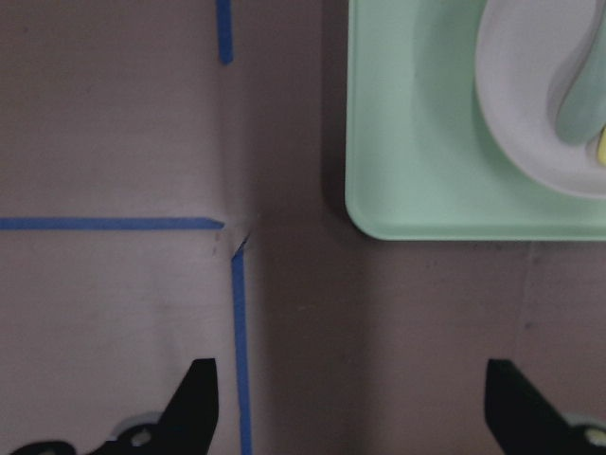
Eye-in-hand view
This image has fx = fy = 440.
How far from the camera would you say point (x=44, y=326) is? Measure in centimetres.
About 36.8 cm
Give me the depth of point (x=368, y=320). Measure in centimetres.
About 37.9 cm
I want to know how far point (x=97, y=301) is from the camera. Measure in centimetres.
About 36.4 cm
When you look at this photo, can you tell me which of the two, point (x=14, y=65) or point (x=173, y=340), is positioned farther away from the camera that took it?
Point (x=173, y=340)
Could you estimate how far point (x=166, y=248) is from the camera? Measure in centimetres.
About 35.4 cm
